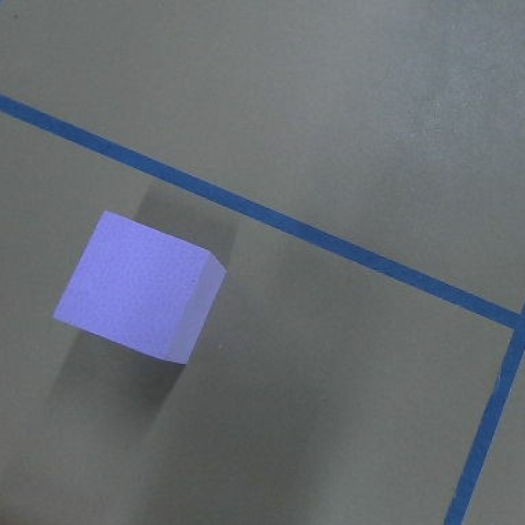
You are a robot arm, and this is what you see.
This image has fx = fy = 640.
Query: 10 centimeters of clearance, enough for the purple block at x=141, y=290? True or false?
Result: true
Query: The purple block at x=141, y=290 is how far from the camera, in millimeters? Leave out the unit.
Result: 327
